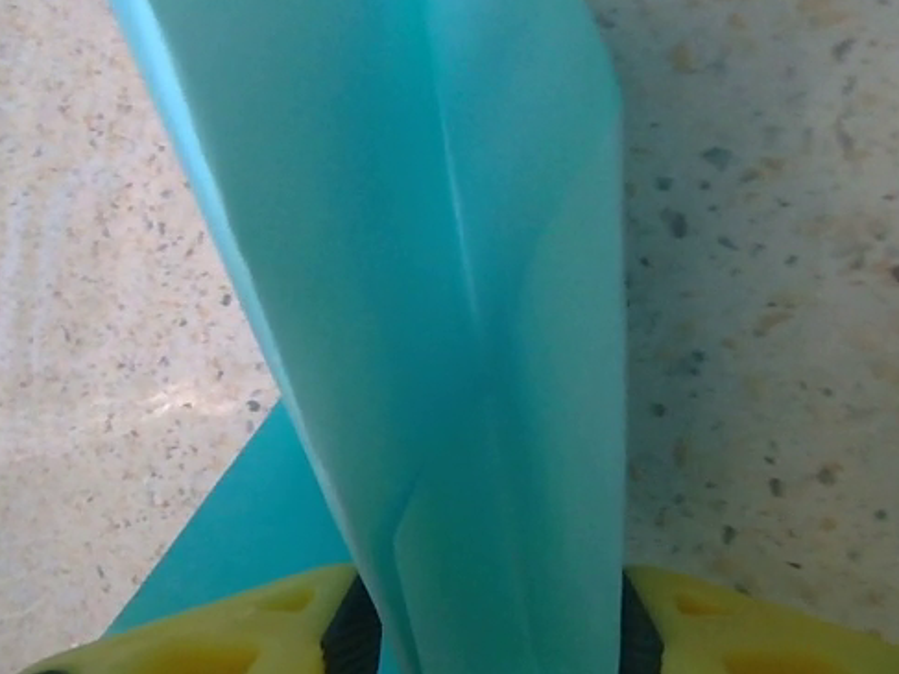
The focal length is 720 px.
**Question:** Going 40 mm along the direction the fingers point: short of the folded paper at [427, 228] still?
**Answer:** nope

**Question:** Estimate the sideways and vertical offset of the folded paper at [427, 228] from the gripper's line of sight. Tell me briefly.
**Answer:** 8 mm to the left and 45 mm up, then it's aligned.

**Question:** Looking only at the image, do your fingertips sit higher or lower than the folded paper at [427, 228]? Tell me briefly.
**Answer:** In the image, the fingertips appear lower than the folded paper at [427, 228].

